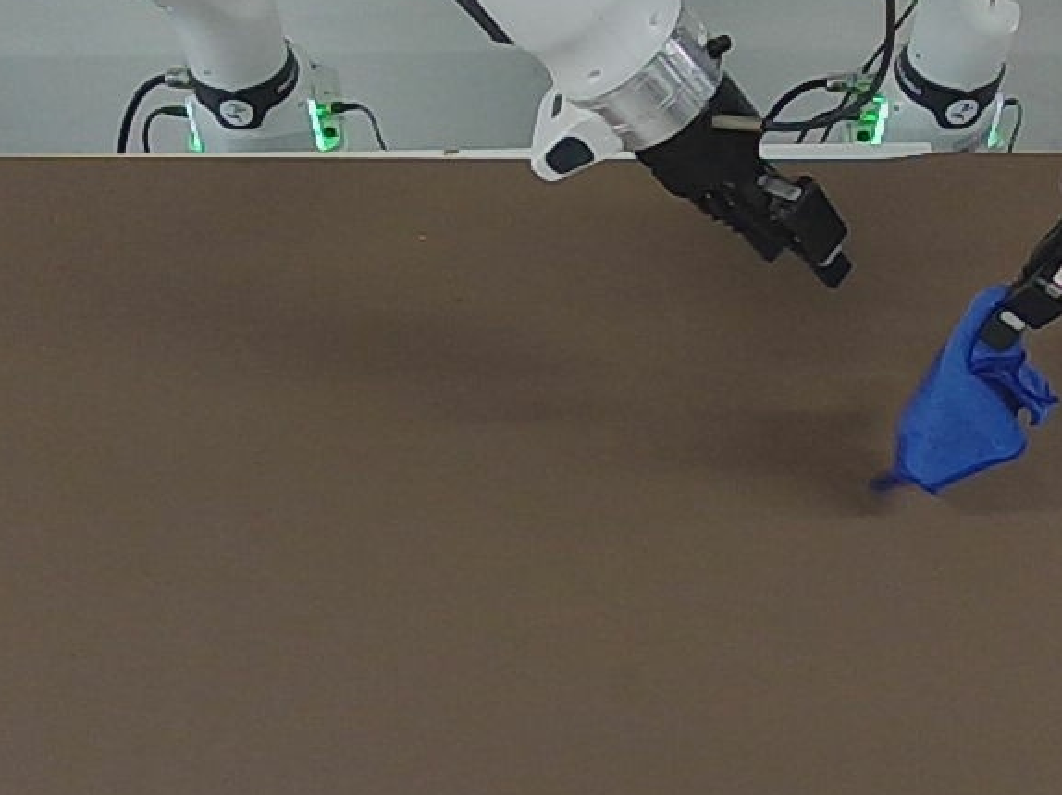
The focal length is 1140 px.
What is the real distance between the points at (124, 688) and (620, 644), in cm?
39.1
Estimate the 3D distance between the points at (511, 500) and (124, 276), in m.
0.47
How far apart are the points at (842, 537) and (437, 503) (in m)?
0.35
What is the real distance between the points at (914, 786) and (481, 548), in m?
0.39
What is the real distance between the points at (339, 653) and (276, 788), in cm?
11.1
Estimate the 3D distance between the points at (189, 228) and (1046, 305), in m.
0.86
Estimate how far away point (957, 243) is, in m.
1.18
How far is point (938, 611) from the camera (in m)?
0.94
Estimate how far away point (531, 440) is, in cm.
103.4
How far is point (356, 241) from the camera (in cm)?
117.1
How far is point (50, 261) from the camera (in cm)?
114.5
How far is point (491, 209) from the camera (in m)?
1.20
